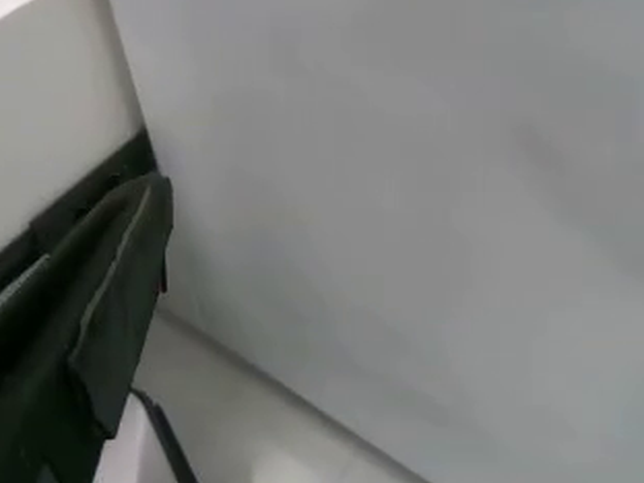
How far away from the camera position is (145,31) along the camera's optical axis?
378mm

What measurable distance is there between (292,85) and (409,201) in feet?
0.267

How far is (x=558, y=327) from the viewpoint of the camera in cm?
34.0

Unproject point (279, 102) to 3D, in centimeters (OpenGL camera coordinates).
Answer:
(-2.1, 7.1, -34.6)

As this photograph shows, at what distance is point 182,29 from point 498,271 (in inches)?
8.06

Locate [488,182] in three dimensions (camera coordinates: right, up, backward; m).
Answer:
(0.074, 0.026, -0.294)

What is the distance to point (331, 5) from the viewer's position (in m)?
0.274

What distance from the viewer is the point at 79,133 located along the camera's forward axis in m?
0.444

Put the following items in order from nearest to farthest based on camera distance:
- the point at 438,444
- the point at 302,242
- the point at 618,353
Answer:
the point at 618,353
the point at 302,242
the point at 438,444

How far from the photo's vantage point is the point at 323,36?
29.0 cm

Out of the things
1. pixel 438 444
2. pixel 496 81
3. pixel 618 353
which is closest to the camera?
pixel 496 81

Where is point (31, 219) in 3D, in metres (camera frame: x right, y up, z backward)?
(-0.184, 0.015, -0.450)

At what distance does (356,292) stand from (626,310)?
0.617 feet

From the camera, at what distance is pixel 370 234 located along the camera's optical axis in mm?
384

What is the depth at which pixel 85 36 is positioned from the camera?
1.334 ft

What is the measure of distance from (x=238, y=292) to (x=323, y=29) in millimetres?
331

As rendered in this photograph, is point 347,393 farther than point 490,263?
Yes

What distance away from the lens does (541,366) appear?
0.376m

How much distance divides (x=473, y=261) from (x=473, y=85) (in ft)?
0.368

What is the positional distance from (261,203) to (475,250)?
15.8 centimetres

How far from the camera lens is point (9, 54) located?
372mm

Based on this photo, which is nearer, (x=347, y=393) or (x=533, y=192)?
(x=533, y=192)
